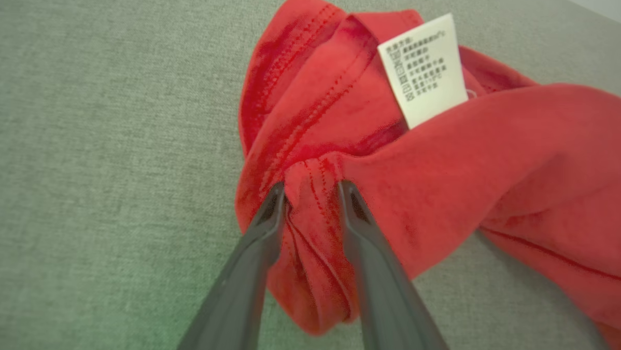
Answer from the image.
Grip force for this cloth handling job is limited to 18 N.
In this picture, how far from the camera is the surface at (410,246)? Reply in plain English.
I'd say 0.099 m.
how far away is the surface at (286,216) from the camera in this shot
Reply in plain English.
The camera is 0.100 m from the surface at (286,216).
Find the real distance, not the image one, between the crumpled red-and-white cotton garment near (443,166) and the surface at (422,192). Reply in plain English.
Best guess: 0.014 m.
Give the depth of the crumpled red-and-white cotton garment near (443,166) relative to the camera. Reply in plain English.
It's about 0.100 m away.
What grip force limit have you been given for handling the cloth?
The grip force limit is 18 N.
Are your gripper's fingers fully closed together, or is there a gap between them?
There is a gap; they are partly open.
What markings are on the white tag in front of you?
The white tag has small rows of dark printed text and symbols.
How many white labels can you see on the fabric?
Just one.
